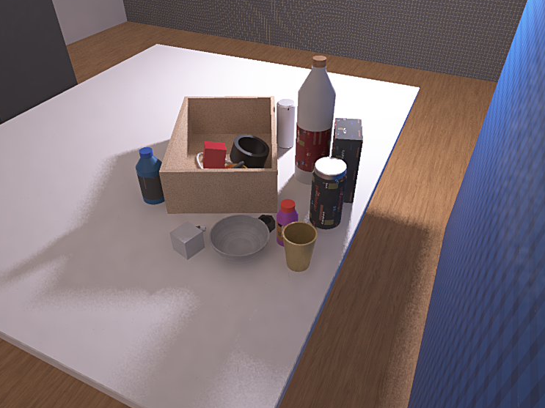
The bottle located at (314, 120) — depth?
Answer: ~96.6 centimetres.
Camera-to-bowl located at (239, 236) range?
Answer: ~92.5 centimetres.
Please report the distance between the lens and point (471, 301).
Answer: ~73.5 centimetres.
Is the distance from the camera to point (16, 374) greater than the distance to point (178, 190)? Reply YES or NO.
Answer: YES.
